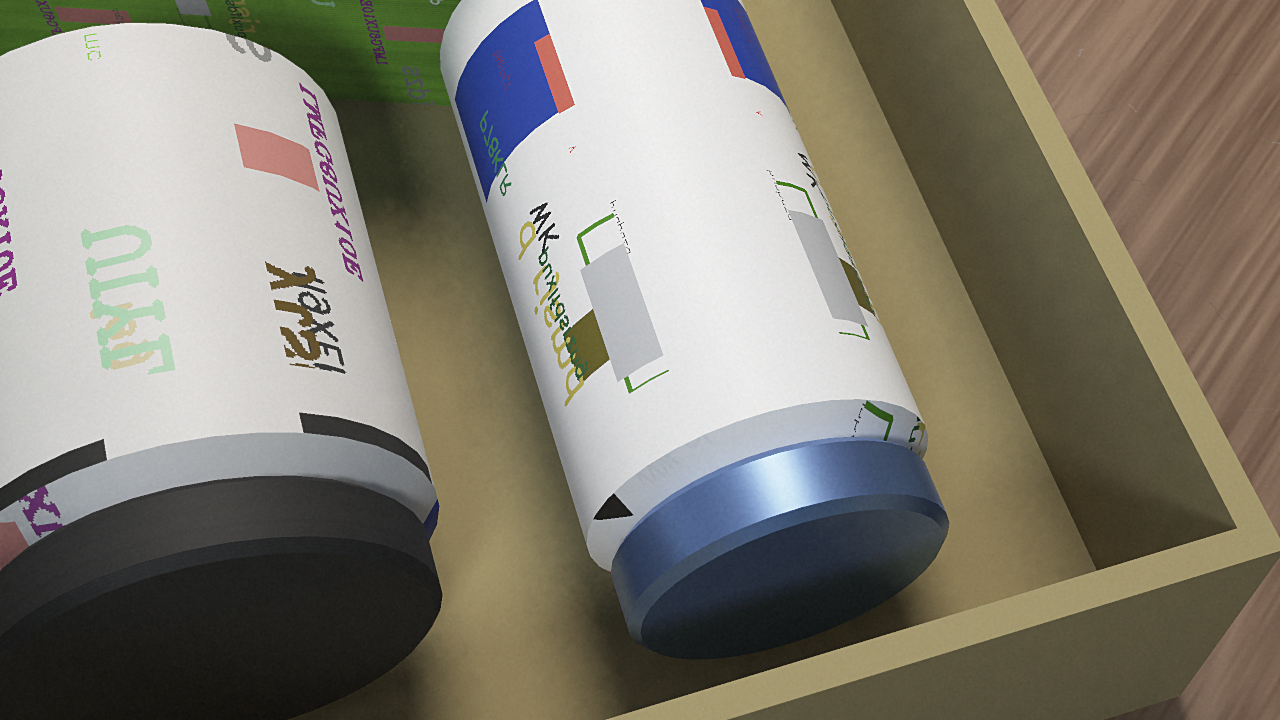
Prompt: Estimate the true distance between the jar at (195,392) and pixel (148,602). Reply in plain English.
Response: The distance separating the jar at (195,392) and pixel (148,602) is roughly 3.5 cm.

Prompt: Who is nearer to the camera, pixel (870,634) or the jar at (195,392)? Reply in plain English.
Response: Checking pixel (870,634) against the jar at (195,392), the one with less depth is the jar at (195,392).

Prompt: Report the depth value at pixel (995,400). Reply in plain English.
Response: The distance between the lens and pixel (995,400) is 37.9 cm.

Prompt: Please tell me the depth of pixel (638,9) as seen from the camera. Reply in plain English.
Response: The picture puts pixel (638,9) at a depth of 34.9 cm.

Prompt: For pixel (211,538) and pixel (518,254), whose distance to the camera is larger? Reply in plain English.
Response: Of pixel (211,538) and pixel (518,254), the one sitting further away is pixel (518,254).

Prompt: Can you tell how far pixel (204,133) is from the camera? Reply in plain English.
Response: In camera coordinates, pixel (204,133) has a depth of 31.9 cm.

Prompt: Find the distance between pixel (518,254) and pixel (870,634). Reply in plain English.
Response: Going straight from pixel (518,254) to pixel (870,634) covers 10.6 cm.

